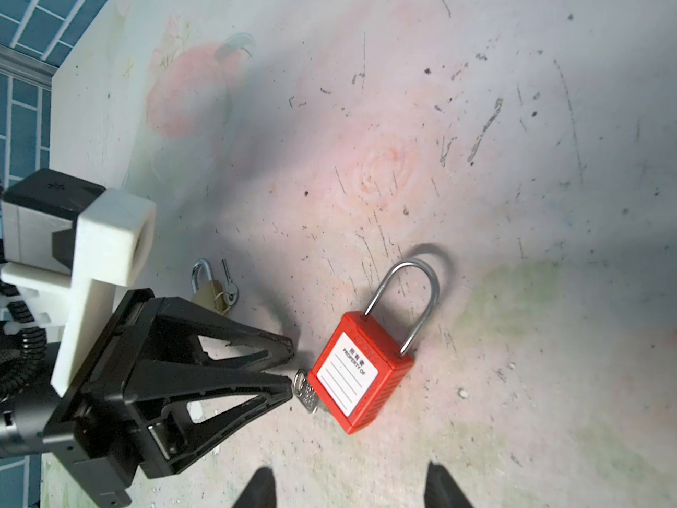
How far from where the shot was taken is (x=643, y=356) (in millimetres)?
120

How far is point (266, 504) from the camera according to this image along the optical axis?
7.8 centimetres

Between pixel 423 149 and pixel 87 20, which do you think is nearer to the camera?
pixel 423 149

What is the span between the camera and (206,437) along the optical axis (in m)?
0.191

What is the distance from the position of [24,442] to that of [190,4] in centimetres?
35.2

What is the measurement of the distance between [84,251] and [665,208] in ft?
0.704

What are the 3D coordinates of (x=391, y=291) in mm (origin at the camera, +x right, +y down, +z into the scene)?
(29, 19, 186)

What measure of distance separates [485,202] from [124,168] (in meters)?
0.419

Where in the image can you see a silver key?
(305, 388)

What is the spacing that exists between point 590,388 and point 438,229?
0.086 meters

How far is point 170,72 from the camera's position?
36.7cm

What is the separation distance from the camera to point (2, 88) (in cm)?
65.2

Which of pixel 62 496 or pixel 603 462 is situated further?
pixel 62 496

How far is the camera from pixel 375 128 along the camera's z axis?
20.2 cm

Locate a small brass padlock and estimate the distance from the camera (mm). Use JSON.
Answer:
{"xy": [212, 292], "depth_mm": 276}

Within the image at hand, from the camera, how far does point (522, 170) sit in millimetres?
152

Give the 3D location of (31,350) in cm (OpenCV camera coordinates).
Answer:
(-15.7, 4.7, 18.0)

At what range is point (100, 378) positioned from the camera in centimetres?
16.6

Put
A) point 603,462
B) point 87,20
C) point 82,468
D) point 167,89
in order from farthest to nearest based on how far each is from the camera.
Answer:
point 87,20 → point 167,89 → point 82,468 → point 603,462
